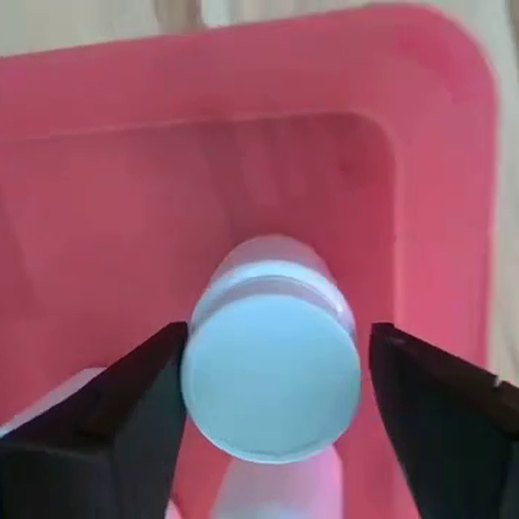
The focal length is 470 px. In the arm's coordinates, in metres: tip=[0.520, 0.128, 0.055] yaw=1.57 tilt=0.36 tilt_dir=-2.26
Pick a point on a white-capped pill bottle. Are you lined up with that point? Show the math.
White-capped pill bottle: at (271, 365)
Where the gripper would land: (286, 340)
Gap right in the picture ≈ -0.001 m
Gap up in the picture ≈ -0.001 m
Picture right, in the arm's axes = (cos(yaw), sin(yaw)) = (cos(1.57), sin(1.57)) = (0.001, 1.000)
Picture up, in the arm's axes = (-sin(yaw), cos(yaw)) = (-1.000, 0.001)
Move = gap right × picture right + gap up × picture up = -0.001 × (0.001, 1.000) + (-0.001) × (-1.000, 0.001) = (0.001, -0.001) m
Goal = tip + move = (0.520, 0.128) + (0.001, -0.001) = (0.521, 0.127) m
Length of the move = √(0.001² + (-0.001)²) = 0.001 m
Lined up (within 0.02 m)? 0.001 < 0.02, so yes
